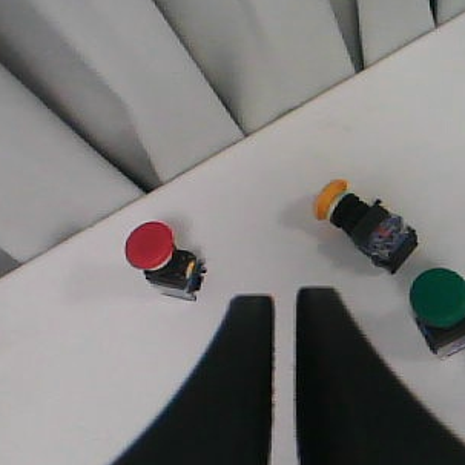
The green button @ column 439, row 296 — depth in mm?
Around 481 millimeters.

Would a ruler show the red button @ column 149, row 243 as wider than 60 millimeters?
no

